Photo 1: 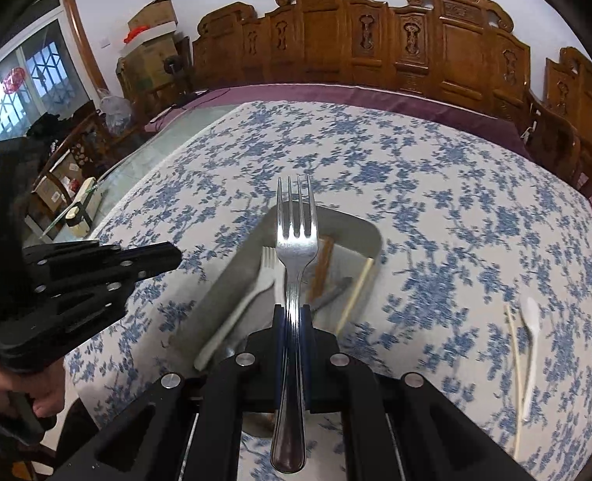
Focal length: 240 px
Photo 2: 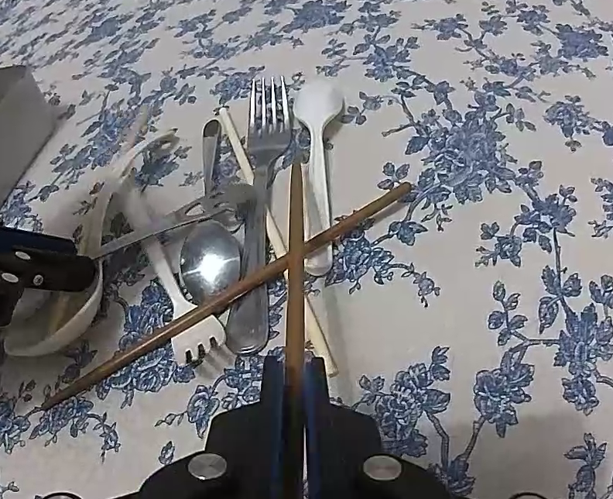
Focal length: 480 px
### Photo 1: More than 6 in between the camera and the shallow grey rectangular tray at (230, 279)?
Yep.

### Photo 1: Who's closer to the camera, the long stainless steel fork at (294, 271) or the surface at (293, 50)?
The long stainless steel fork at (294, 271).

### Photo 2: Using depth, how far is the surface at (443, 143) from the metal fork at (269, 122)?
4.3 in.

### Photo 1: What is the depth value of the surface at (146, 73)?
45.9 in.

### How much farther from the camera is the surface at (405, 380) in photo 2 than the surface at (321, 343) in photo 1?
3.7 in.

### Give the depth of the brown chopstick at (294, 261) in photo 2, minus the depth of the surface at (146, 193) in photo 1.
-10.0 in.

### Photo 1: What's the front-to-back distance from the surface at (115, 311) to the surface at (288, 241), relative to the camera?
1.9 in.

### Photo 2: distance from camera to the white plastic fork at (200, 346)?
8.1 in.

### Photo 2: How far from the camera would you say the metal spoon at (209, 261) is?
9.1 in.

